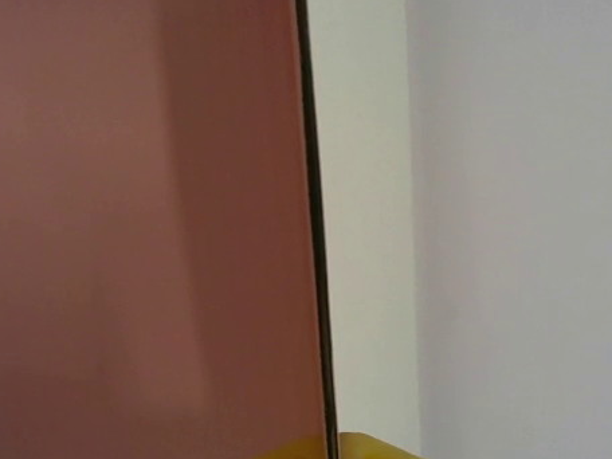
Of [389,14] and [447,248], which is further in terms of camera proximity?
[447,248]

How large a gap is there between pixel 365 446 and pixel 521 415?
479 millimetres

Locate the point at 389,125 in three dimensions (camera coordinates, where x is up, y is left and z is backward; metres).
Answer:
(0.086, -0.070, -0.437)

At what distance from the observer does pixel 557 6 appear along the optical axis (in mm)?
430

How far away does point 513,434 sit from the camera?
1.638ft

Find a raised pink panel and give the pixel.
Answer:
(108, 270)

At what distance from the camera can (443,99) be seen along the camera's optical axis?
19.13 inches

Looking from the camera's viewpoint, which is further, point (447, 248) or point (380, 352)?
point (447, 248)

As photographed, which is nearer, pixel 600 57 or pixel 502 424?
pixel 600 57

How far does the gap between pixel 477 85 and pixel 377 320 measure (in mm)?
229

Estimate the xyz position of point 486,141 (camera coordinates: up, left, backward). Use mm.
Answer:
(79, -164, -473)

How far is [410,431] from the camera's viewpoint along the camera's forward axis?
49.4cm

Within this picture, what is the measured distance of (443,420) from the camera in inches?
20.98

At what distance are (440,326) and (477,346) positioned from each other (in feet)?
0.131

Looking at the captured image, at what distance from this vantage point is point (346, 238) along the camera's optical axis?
0.362 meters

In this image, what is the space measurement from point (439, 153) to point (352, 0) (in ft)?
0.593

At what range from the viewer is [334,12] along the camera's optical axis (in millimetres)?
342

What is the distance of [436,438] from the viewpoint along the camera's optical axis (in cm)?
53.9
